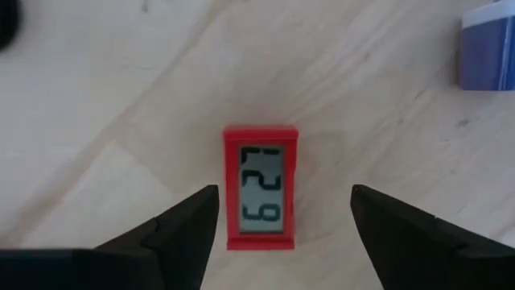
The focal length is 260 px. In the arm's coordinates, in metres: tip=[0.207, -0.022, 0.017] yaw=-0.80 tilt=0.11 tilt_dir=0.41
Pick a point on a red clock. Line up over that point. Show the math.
Red clock: at (259, 187)
Going straight down, the gripper lands at: (280, 182)
Gap right in the image ~ -0.009 m
Gap up in the image ~ -0.002 m
Image right, in the arm's axes = (cos(yaw), sin(yaw)) = (cos(-0.80), sin(-0.80)) = (0.697, -0.717)
Image up, in the arm's axes = (-sin(yaw), cos(yaw)) = (0.717, 0.697)
Move = gap right * image right + gap up * image up = -0.009 * (0.697, -0.717) + (-0.002) * (0.717, 0.697) = (-0.008, 0.005) m
Target = tip + move = (0.207, -0.022) + (-0.008, 0.005) = (0.199, -0.017) m
Length of the move = sqrt((-0.008)**2 + 0.005**2) = 0.009 m
Lined up before moving (within 0.02 m)? 0.009 < 0.02, so yes
